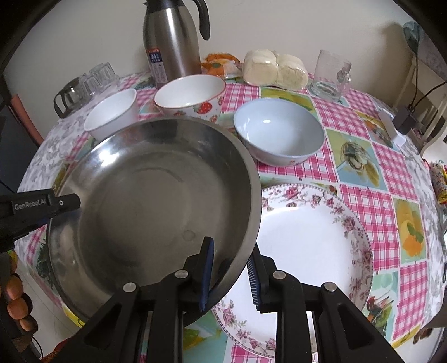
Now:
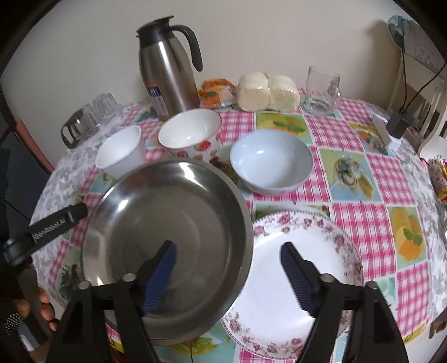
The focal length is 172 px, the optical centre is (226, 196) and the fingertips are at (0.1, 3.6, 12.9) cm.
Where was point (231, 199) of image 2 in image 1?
[234, 158]
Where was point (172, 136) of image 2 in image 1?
[170, 97]
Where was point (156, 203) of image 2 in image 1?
[144, 164]
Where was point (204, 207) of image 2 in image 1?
[199, 170]
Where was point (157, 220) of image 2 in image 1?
[143, 183]
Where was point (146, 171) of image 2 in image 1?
[136, 129]
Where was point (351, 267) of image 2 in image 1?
[360, 254]
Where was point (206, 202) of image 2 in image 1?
[201, 165]
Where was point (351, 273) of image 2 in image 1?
[359, 261]
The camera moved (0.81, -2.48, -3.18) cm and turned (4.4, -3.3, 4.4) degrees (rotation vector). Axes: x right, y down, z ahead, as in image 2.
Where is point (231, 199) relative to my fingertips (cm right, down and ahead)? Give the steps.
Same point in image 1: (234, 158)
Lens distortion: small
Without the rotation = (234, 158) rotated by (-4.4, 3.3, -4.4) degrees = (241, 171)
Shift in y = 171 - 199 = -28 px
Pixels from centre = 171 - 196 = -25 px
Depth = (focal length * move down - pixels from centre * move ahead) / shift = (172 * (-2.48) - (-25) * (-3.18)) / (-28) = (-426.56 - 79.5) / (-28) = -506.06 / (-28) = 18.1 cm
Right of the camera = (x - centre x) * depth / focal length = (231 - 226) * 18.1 / 172 = 0.5 cm
Down from the camera = (y - centre y) * depth / focal length = (199 - 196) * 18.1 / 172 = 0.3 cm
From the fingertips = (right, down, depth) - fingertips = (0.5, 0.3, 18.1) - (0.1, 3.6, 12.9) = (0.4, -3.3, 5.2) cm
Is that point where the fingertips would close? no
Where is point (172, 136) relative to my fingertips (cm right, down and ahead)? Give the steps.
Same point in image 1: (170, 97)
Lens distortion: too large to triangulate
Depth by eye ≈ 29.6 cm
Right of the camera ≈ -10.0 cm
Down from the camera ≈ -11.2 cm
From the fingertips = (right, down, depth) - fingertips = (-10.0, -11.2, 29.6) - (0.1, 3.6, 12.9) = (-10.1, -14.8, 16.7) cm
Is that point where the fingertips would close? no
